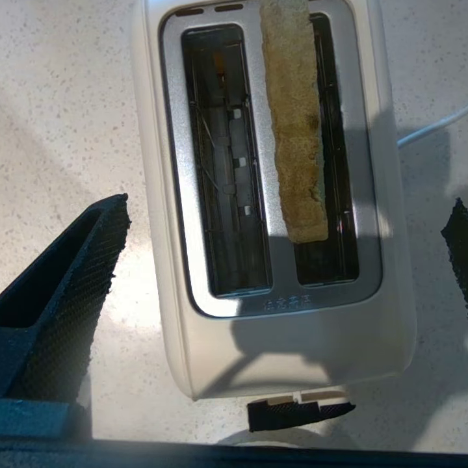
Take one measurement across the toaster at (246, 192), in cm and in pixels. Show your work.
Real size ≈ 12.5 cm
Endpoints: (147, 203), (399, 176)
Size in pixels = √((399 - 147)² + (203 - 176)²) = 253 px
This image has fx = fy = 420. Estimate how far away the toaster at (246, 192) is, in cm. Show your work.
Depth = focal length · real size / size in pixels = 420 · 12.5 / 253 = 20.8 cm
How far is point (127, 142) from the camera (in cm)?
36.8
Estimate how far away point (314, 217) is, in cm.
15.2
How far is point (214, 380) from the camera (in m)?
0.20
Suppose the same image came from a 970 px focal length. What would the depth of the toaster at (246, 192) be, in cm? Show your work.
Depth = focal length · real size / size in pixels = 970 · 12.5 / 253 = 47.9 cm
